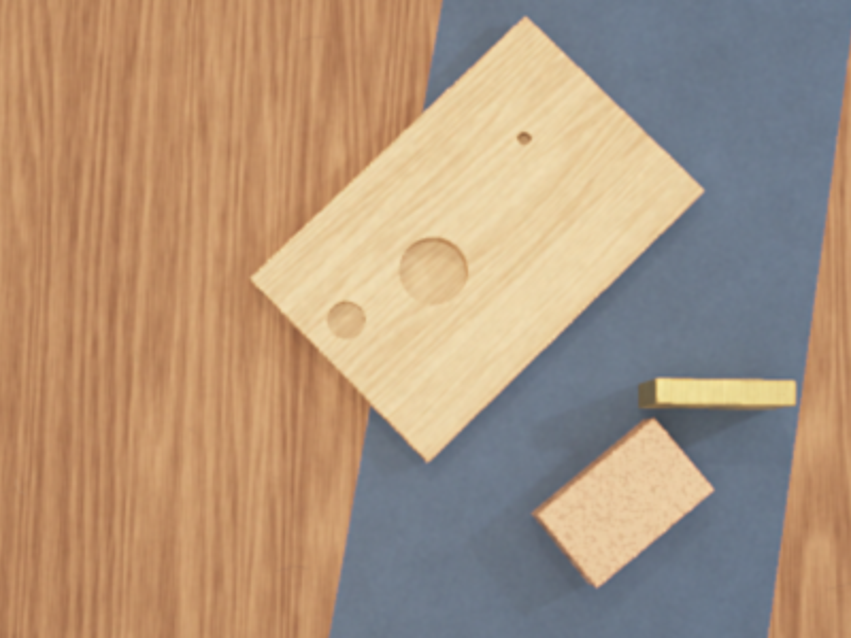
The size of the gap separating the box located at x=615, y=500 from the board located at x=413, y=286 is 6.0 cm.
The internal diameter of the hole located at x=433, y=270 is 3.8 cm.
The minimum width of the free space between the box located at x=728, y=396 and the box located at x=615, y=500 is 0.7 cm.
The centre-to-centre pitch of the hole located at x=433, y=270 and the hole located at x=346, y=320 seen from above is 5.6 cm.
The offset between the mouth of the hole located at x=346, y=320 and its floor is 0.9 cm.
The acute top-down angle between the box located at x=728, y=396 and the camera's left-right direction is 0 deg.
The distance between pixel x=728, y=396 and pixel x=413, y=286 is 18.0 cm.
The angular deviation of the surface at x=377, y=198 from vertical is 90 deg.
